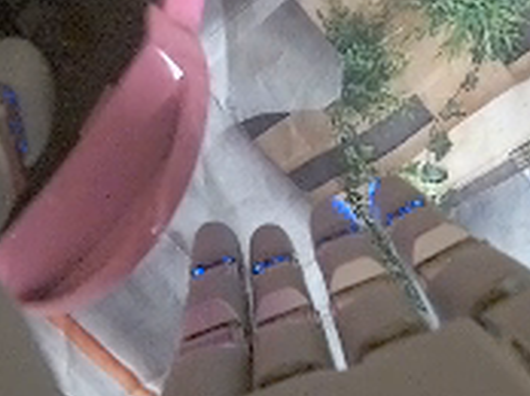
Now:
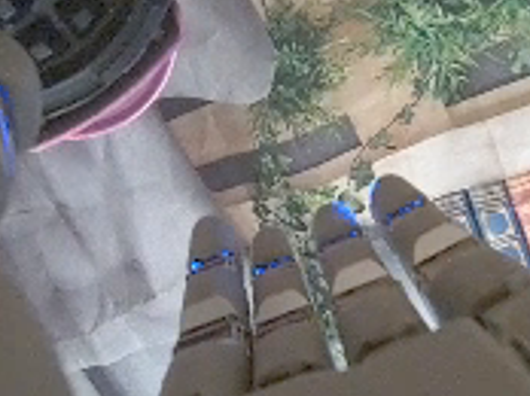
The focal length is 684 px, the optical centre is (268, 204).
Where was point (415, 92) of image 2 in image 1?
[475, 59]
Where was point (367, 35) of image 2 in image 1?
[420, 20]
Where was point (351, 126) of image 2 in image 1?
[421, 104]
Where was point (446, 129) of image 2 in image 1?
[510, 86]
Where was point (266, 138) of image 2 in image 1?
[346, 133]
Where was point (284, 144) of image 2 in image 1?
[364, 134]
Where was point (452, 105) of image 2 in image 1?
[511, 62]
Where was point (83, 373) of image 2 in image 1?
hidden
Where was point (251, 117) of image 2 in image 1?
[328, 118]
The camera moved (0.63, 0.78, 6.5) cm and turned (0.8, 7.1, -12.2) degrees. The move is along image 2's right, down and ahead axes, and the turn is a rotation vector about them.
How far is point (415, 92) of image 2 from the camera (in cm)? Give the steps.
Match in image 1: (475, 59)
Lens distortion: small, but non-square pixels can throw off triangulation
Depth by eye ≈ 54.6 cm
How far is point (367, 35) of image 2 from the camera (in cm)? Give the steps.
Match in image 1: (420, 20)
Lens distortion: small, but non-square pixels can throw off triangulation
Depth by eye ≈ 53.0 cm
